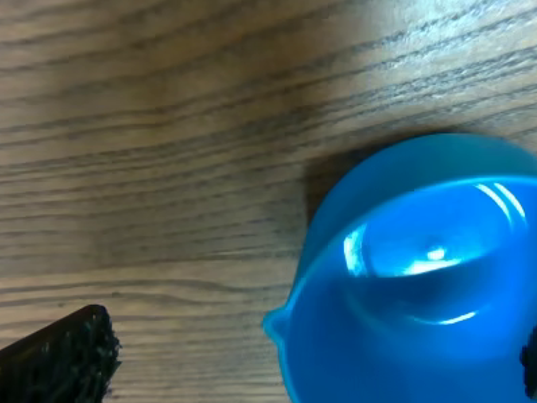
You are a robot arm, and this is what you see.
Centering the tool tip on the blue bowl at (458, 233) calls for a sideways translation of 40 mm to the right.
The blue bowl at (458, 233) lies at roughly 135 mm from the camera.
